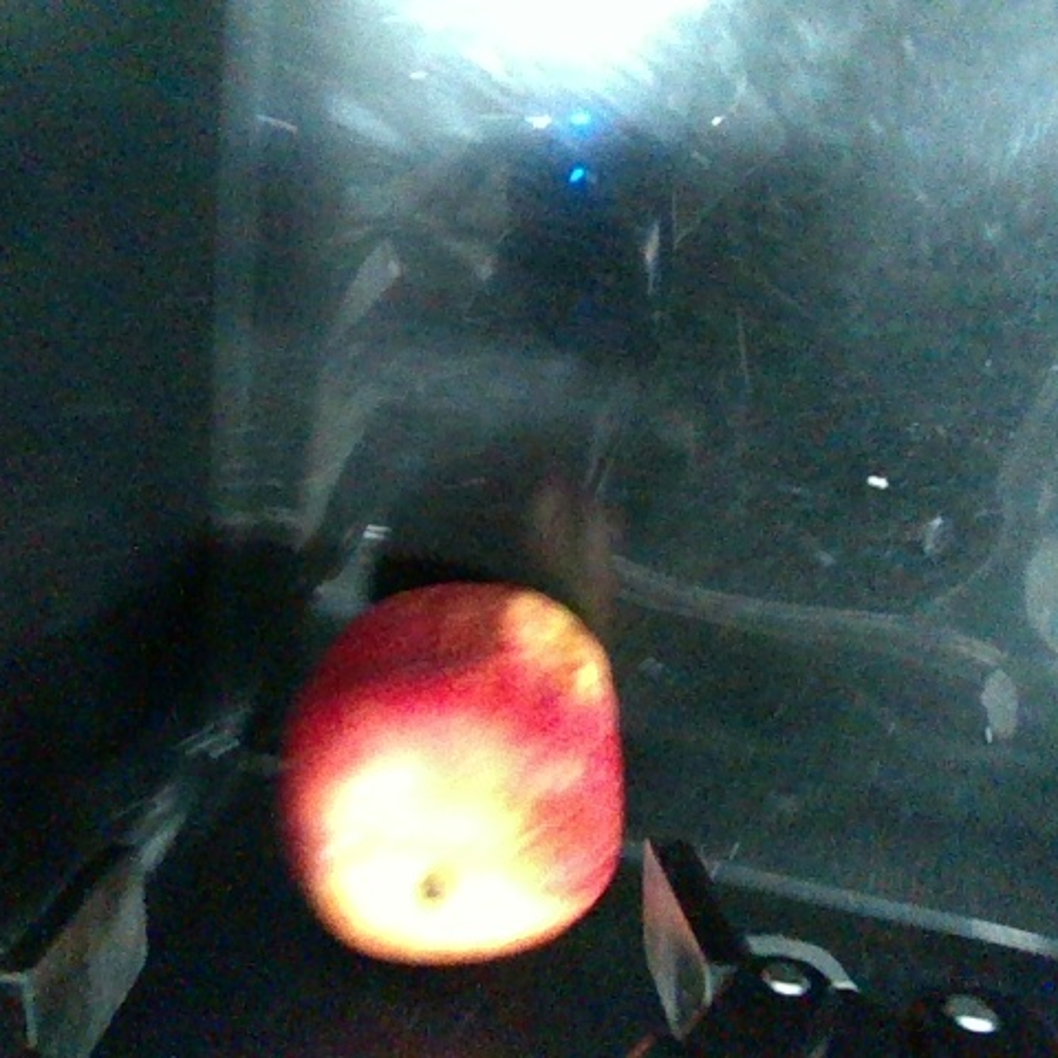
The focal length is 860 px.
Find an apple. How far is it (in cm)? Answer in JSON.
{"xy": [452, 781], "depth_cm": 16.6}
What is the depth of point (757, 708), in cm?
20.8
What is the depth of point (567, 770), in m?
0.17
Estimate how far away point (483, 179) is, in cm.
15.8
